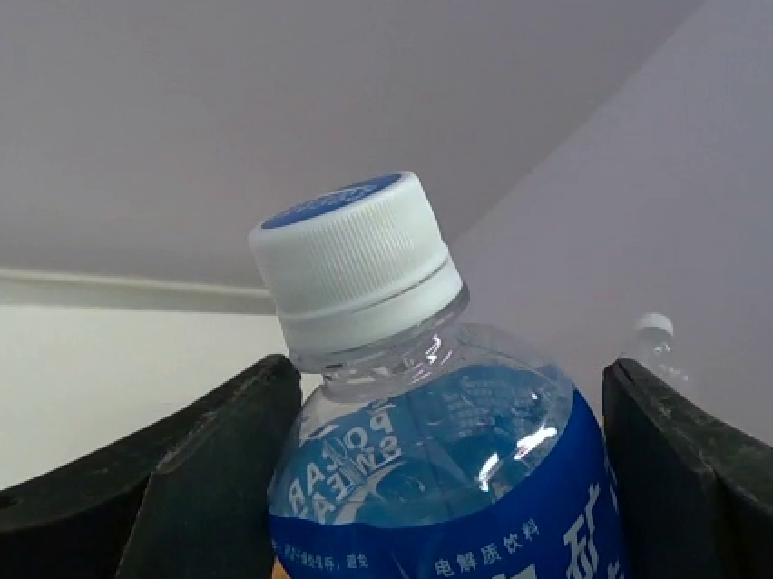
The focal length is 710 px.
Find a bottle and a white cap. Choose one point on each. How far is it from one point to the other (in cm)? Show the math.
Bottle: pixel (443, 503), depth ~ 9.9 cm
White cap: pixel (354, 264), depth ~ 11.0 cm
Offset in the image plane ~ 3.7 cm
Depth offset = 11.0 - 9.9 = 1.1 cm
Straight-line distance = sqrt(offset in the image plane**2 + depth offset**2) = sqrt(3.7**2 + 1.1**2) = 3.9 cm
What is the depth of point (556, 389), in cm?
12.0
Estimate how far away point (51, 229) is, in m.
0.557
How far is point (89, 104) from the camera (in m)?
0.477
